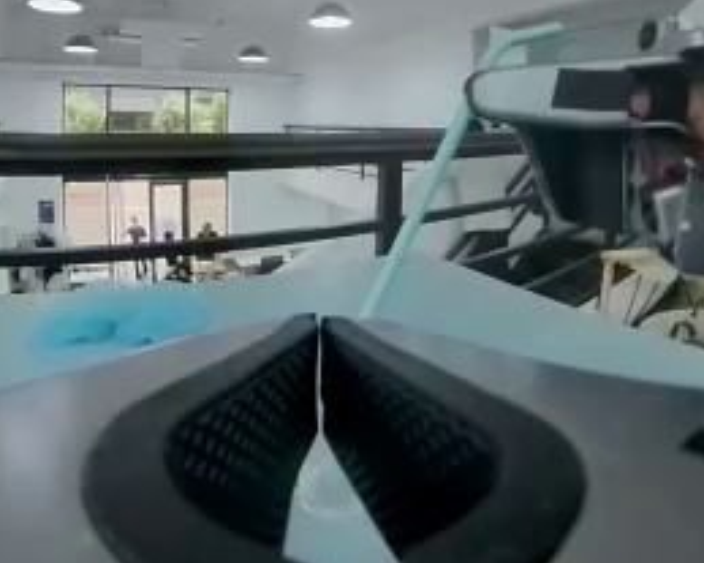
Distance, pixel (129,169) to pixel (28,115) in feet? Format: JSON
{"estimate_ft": 23.2}
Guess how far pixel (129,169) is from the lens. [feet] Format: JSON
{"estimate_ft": 2.3}
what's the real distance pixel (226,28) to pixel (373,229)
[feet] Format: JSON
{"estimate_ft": 20.7}
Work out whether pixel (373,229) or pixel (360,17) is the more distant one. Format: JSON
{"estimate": "pixel (360,17)"}
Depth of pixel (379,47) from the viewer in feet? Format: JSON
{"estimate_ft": 18.4}
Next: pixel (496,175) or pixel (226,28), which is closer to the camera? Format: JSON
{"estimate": "pixel (496,175)"}
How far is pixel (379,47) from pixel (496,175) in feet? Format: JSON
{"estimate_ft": 11.4}
